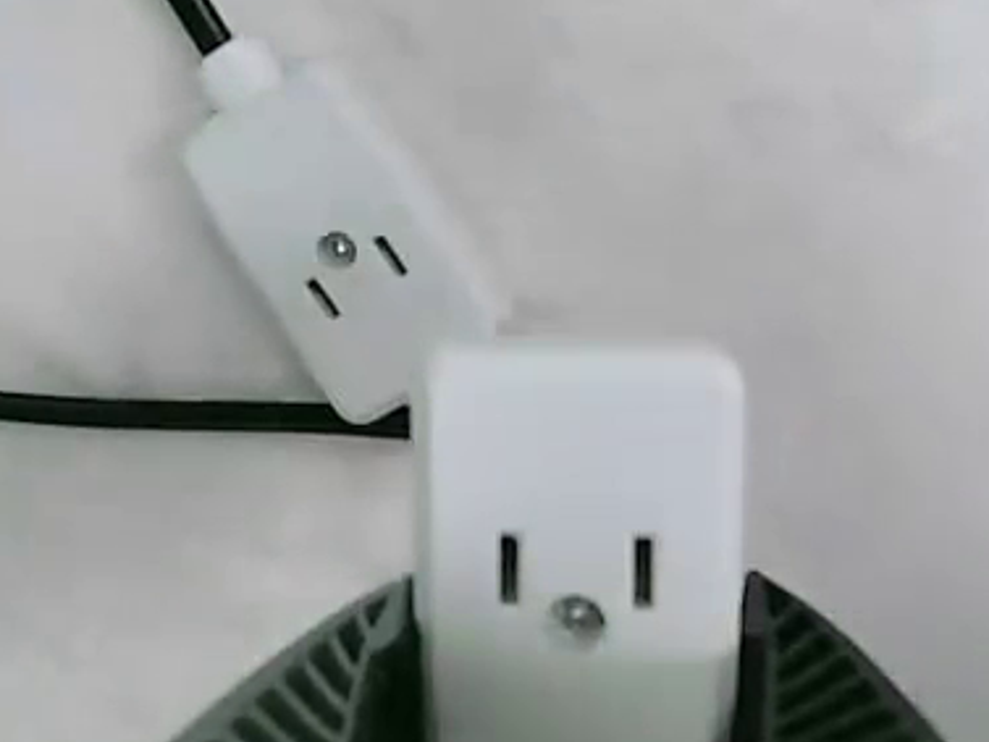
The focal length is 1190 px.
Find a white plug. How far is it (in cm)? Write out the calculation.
Pixel: (581, 462)
Edges: (423, 634), (738, 634)
Apparent size = 738 − 423 = 315 px
Actual size ≈ 3.0 cm
Depth = focal length × actual size / apparent size = 1190 × 3.0 / 315 = 11.3 cm
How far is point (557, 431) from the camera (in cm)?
11.0
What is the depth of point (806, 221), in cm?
16.9
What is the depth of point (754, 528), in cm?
19.4
